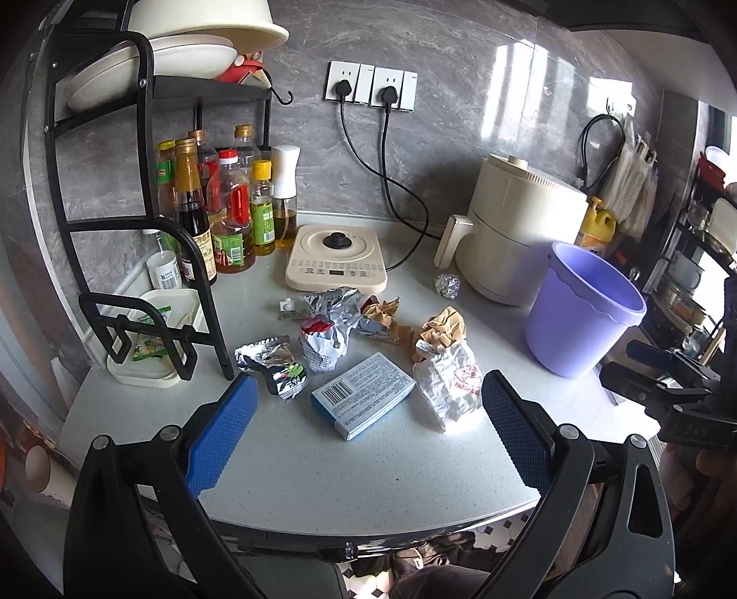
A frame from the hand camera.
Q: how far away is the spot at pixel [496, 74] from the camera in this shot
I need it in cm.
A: Close to 42.4cm.
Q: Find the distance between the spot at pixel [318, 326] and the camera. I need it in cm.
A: Around 31.6cm.
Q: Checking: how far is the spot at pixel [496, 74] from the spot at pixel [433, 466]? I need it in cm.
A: 70.7cm
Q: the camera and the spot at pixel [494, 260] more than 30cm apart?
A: Yes.
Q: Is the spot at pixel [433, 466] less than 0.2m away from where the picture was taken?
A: No.
